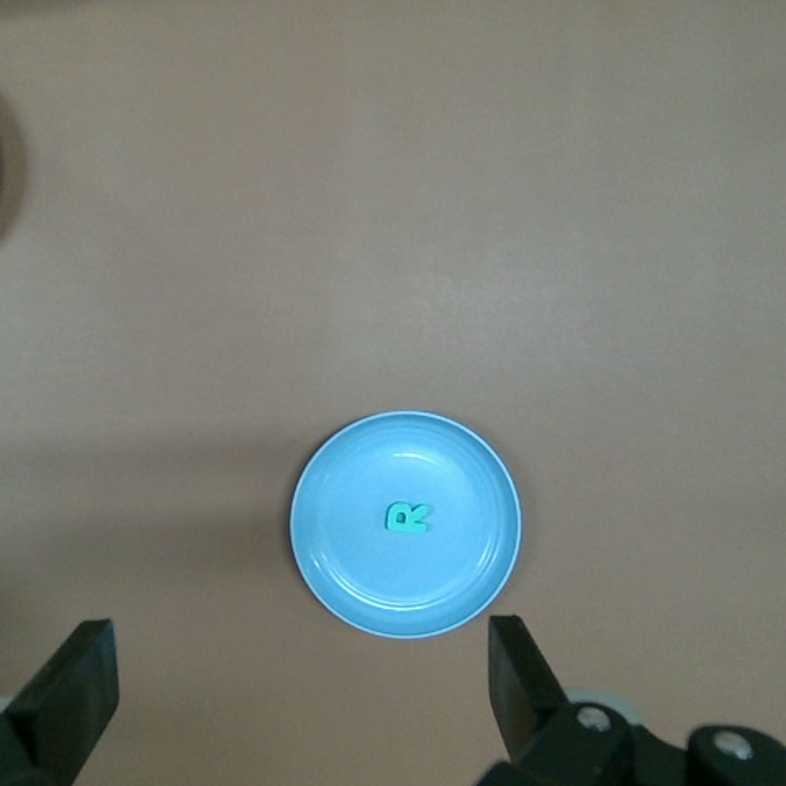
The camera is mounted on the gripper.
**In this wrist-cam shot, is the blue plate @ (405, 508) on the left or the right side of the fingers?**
right

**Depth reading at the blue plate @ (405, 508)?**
55.6 centimetres

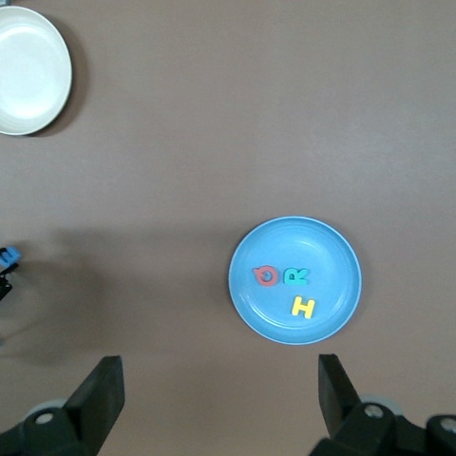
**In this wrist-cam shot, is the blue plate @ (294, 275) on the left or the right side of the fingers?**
right

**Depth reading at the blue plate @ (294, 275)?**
56.4 centimetres

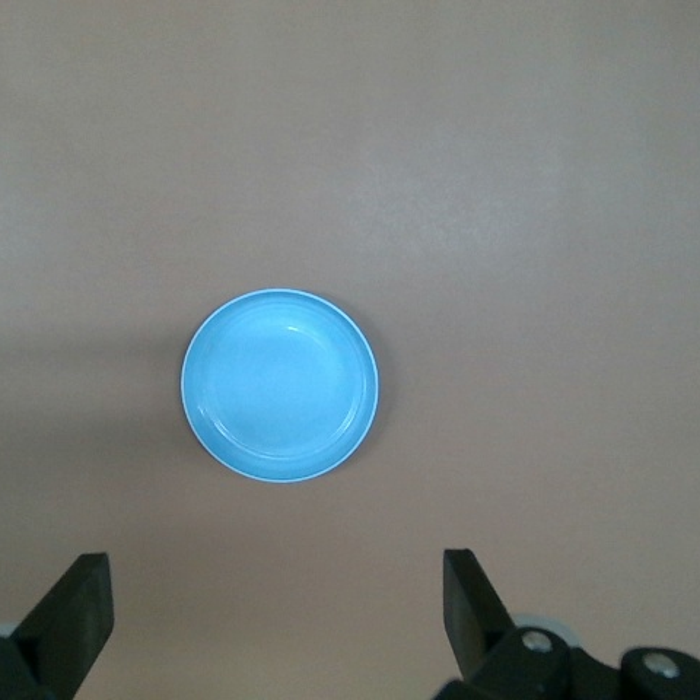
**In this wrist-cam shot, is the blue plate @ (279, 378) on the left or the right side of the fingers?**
left

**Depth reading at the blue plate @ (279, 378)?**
57.9 centimetres

